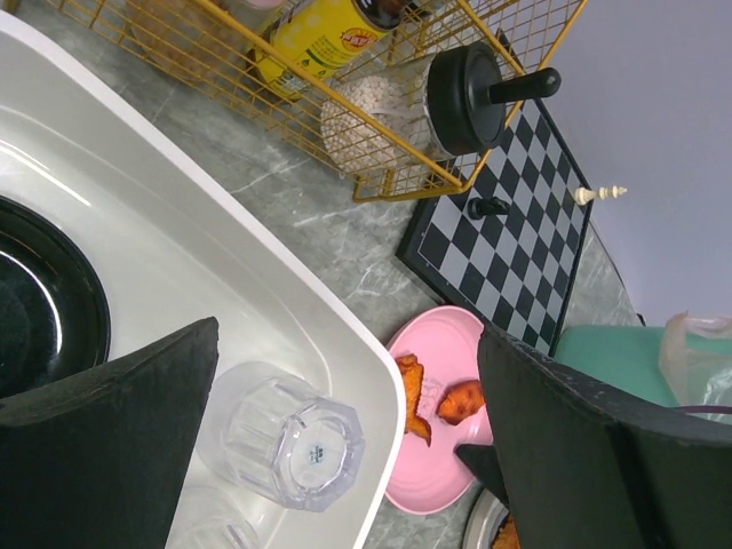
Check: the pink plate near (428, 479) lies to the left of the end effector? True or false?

false

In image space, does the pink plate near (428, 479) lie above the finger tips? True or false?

false

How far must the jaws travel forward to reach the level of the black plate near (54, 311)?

5.1 cm

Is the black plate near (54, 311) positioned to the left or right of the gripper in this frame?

left

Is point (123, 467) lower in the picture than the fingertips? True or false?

true

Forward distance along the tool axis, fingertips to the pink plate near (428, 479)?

5.0 cm

